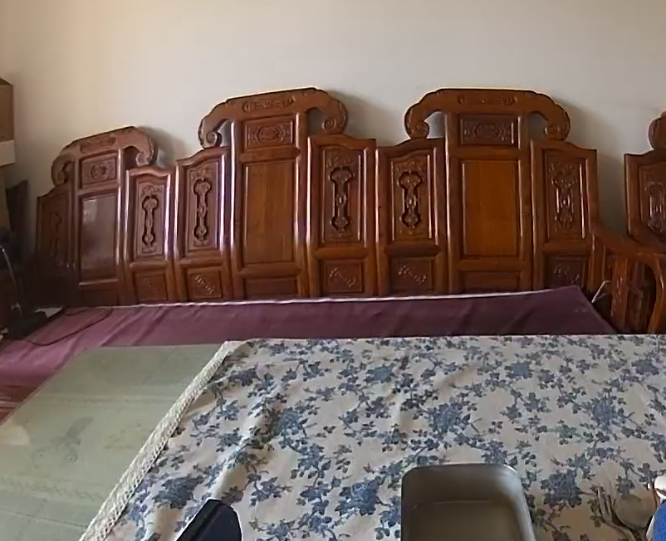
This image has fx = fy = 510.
closer: the spot at <239, 484> or the spot at <397, 182>	spot at <239, 484>
closer: the spot at <357, 455> or the spot at <621, 514>	spot at <621, 514>
closer: the spot at <287, 26> or the spot at <211, 432>	spot at <211, 432>
camera range to the spot at <113, 243> (inches)	72
range the spot at <239, 484> to the spot at <357, 455> (inches)	6
